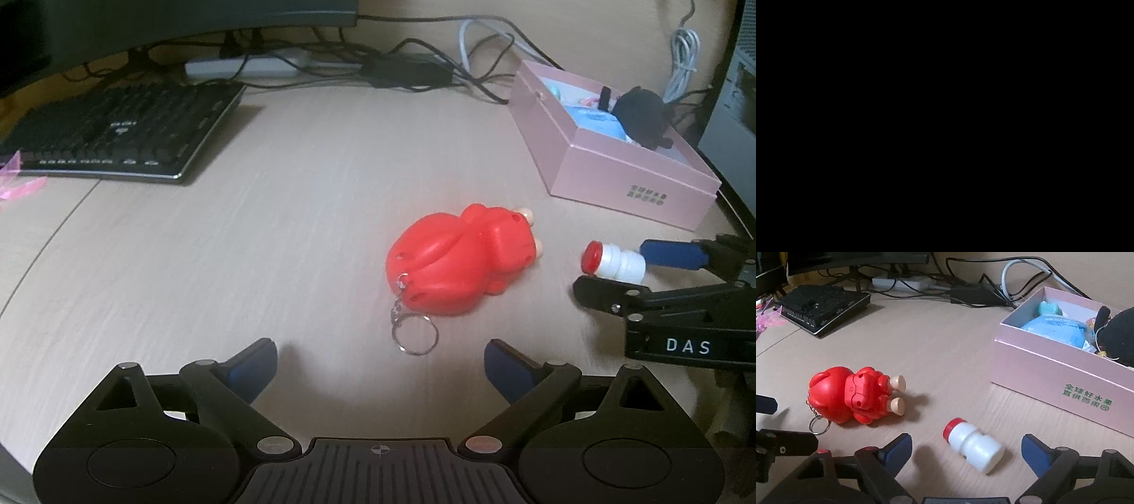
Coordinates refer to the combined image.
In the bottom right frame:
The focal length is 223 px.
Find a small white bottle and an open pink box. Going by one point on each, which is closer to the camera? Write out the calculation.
Small white bottle: pixel (975, 448), depth ≈ 14.1 cm
Open pink box: pixel (1081, 386), depth ≈ 17.3 cm
Depths: 14.1 < 17.3
Closer: small white bottle
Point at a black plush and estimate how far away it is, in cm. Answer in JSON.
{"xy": [1128, 339], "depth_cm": 20.3}
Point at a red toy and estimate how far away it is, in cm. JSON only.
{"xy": [851, 395], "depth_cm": 15.2}
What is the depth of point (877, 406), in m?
0.162
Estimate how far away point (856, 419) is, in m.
0.171
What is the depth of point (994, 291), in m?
0.368
